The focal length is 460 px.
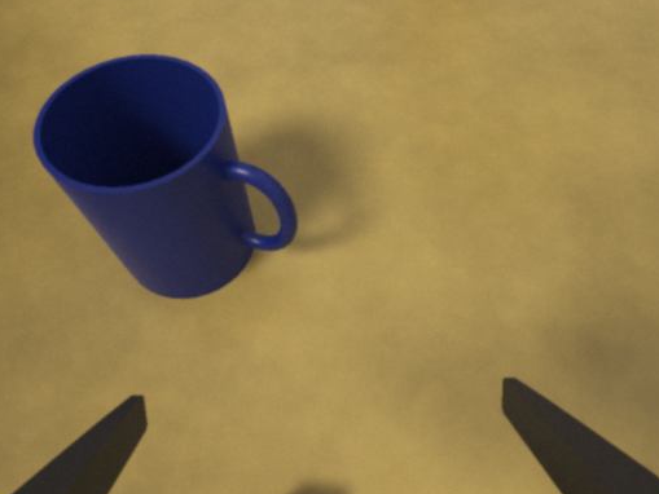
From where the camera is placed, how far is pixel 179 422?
0.853ft

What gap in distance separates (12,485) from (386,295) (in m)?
0.24

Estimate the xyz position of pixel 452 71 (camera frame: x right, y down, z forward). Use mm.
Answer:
(108, -154, 409)

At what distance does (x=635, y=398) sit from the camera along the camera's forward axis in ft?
0.89

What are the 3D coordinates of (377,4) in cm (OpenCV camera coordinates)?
(4.7, -23.7, 45.6)

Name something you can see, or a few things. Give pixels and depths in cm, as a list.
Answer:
- mug (148,141): 29.0 cm

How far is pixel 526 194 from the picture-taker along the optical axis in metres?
0.34

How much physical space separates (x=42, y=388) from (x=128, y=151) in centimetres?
15.1

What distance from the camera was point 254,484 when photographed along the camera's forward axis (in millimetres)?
245

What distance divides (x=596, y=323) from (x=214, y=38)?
390 mm

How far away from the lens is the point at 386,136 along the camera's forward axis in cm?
37.0

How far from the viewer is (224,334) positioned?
286 millimetres

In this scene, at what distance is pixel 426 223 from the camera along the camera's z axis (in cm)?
33.0

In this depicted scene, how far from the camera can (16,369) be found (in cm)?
27.4
